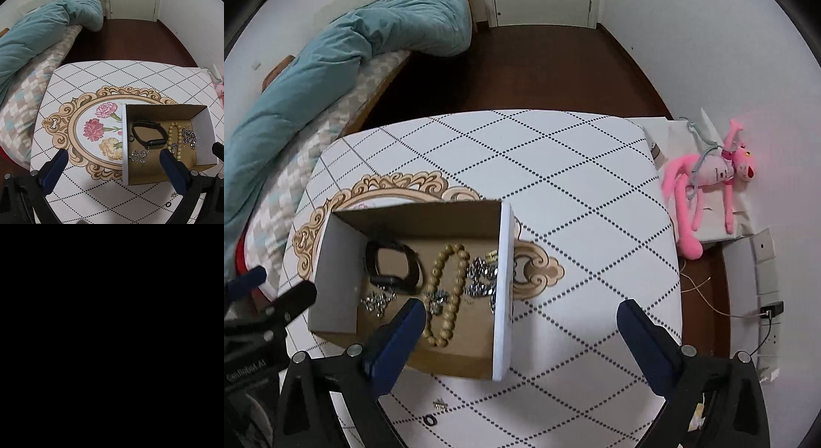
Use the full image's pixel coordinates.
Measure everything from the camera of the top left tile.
<question>What is the distance between the camera and the black watch at [148, 134]? (in centimeters)</question>
<answer>Approximately 21.3 cm</answer>
<question>Out of the open cardboard box at [204, 138] and the dark wooden floor at [130, 39], which is closer in?</question>
<answer>The open cardboard box</answer>
<question>Determine whether the checked cover at [31, 102] or pixel [155, 158] is closer to the camera.</question>
<answer>Pixel [155, 158]</answer>
<question>For this image, is the table at [130, 75] less than 40 cm away from the camera? Reply YES or NO.</question>
<answer>YES</answer>
<question>How much extra depth does pixel [103, 108] have over pixel [91, 162]? (in centimeters)</question>
<answer>Approximately 4.7 cm</answer>
<question>Looking at this photo, what's the depth of pixel [86, 130]? (in centimeters)</question>
<answer>Approximately 22.6 cm</answer>
<question>In terms of distance from the camera, does pixel [143, 206] exceed pixel [176, 152]? Reply YES or NO.</question>
<answer>NO</answer>
